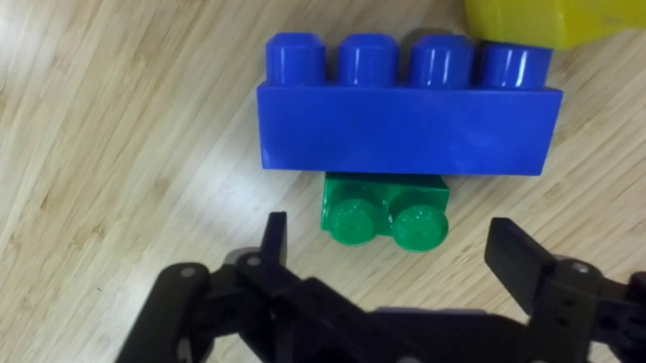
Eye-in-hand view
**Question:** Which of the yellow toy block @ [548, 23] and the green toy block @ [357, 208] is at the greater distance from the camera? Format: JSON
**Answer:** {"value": "green toy block"}

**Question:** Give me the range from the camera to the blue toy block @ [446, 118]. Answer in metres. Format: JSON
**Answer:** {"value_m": 0.154}

